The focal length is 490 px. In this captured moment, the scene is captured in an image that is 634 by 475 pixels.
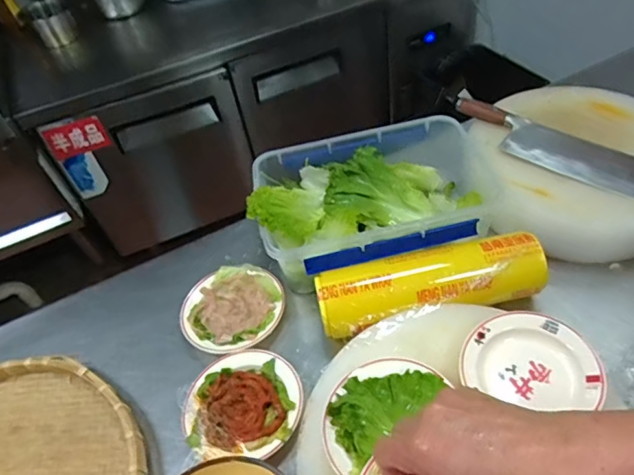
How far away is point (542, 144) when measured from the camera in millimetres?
852

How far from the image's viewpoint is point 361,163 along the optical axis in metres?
0.82

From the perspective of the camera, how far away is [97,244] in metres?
1.72

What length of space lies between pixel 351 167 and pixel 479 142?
0.24 metres

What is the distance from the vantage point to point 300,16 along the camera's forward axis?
5.524ft

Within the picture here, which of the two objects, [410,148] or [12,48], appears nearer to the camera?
[410,148]

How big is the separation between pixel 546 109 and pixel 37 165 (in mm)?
1259

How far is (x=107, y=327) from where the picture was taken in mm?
794

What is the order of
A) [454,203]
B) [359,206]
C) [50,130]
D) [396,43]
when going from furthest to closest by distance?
[396,43] → [50,130] → [454,203] → [359,206]

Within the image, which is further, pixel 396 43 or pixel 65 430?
pixel 396 43

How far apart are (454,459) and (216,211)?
1.73 m

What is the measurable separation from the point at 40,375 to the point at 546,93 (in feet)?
3.41

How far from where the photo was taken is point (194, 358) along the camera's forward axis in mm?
737

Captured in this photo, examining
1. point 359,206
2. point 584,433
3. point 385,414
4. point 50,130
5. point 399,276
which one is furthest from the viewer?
point 50,130

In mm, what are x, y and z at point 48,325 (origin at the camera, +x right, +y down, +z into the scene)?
(-425, 141, 815)

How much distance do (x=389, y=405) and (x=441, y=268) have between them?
214 mm

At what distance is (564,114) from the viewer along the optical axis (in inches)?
37.35

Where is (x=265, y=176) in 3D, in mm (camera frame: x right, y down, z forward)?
(-85, -102, 836)

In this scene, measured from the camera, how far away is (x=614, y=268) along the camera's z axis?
2.498 feet

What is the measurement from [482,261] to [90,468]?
0.59m

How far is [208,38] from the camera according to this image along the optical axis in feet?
5.51

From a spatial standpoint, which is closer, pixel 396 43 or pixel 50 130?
pixel 50 130

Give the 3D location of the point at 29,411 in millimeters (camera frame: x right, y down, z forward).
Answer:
(-392, 239, 703)
